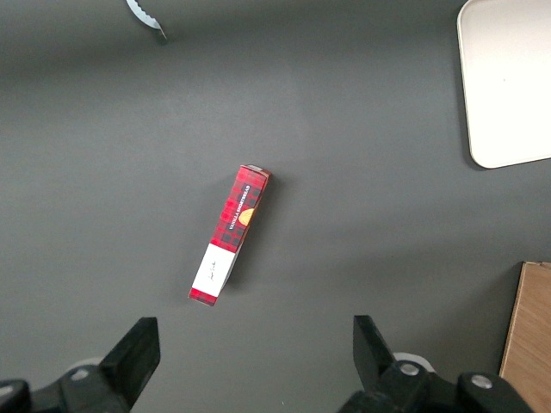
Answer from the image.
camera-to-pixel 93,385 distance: 9.3 centimetres
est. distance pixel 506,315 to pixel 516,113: 34.8 centimetres
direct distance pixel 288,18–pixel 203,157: 25.7 centimetres
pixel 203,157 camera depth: 56.0 centimetres
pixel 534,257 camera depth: 57.2 centimetres
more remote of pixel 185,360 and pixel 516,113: pixel 185,360
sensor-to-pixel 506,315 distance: 58.9 centimetres
